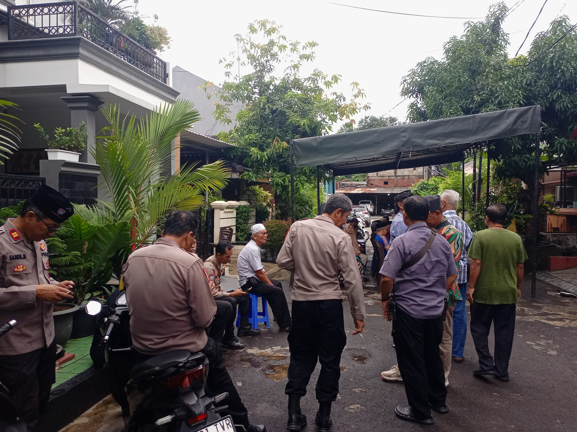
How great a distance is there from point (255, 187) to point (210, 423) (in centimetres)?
1330

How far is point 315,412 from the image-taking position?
3.73 metres

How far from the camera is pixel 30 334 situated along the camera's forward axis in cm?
259

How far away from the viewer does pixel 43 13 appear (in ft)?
28.9

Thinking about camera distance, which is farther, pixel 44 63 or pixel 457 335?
pixel 44 63

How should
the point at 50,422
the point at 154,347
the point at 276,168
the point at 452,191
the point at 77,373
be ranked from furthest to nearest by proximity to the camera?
the point at 276,168, the point at 452,191, the point at 77,373, the point at 50,422, the point at 154,347

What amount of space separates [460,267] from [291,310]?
174 centimetres

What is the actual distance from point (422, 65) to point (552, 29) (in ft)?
10.7

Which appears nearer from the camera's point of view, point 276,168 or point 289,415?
point 289,415

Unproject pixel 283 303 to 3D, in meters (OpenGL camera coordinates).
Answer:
(-0.07, -1.13, -5.81)

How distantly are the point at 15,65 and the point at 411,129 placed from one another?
24.4 feet

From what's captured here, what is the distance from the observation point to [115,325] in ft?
9.77

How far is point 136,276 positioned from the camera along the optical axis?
2623 mm

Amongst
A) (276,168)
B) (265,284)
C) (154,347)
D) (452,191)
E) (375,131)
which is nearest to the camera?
(154,347)

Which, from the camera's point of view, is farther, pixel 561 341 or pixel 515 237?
pixel 561 341

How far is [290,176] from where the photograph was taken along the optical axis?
13156mm

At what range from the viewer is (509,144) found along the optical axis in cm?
1038

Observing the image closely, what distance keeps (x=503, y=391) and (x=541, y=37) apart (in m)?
9.84

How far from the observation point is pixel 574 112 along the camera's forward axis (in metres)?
10.1

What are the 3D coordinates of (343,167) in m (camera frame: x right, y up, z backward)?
(1.37, 1.22, -11.23)

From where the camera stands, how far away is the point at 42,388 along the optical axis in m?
2.77

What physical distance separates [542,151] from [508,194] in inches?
51.9

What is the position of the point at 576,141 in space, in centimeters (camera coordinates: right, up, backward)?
(648, 168, -1011)
